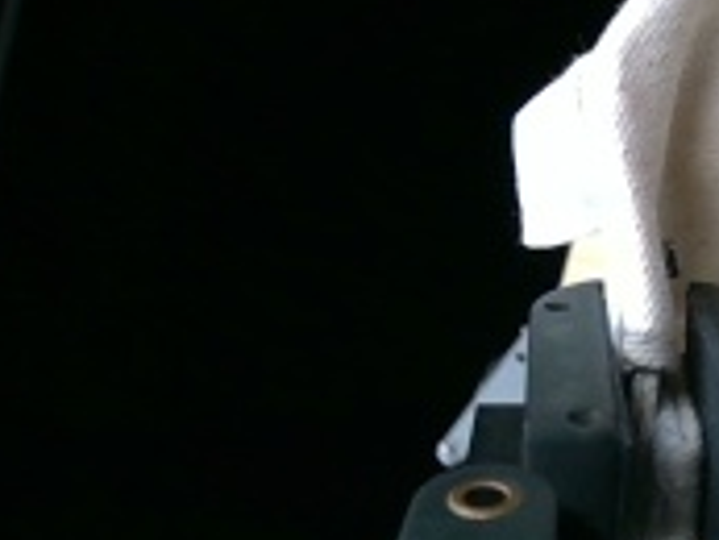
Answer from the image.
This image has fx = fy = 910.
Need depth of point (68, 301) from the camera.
116.7 centimeters.
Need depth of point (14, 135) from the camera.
112.0 centimeters.
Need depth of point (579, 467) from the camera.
8.1 centimeters.
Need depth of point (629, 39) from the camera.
11.0 centimeters.
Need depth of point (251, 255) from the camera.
123.1 centimeters.
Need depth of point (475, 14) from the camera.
127.6 centimeters.
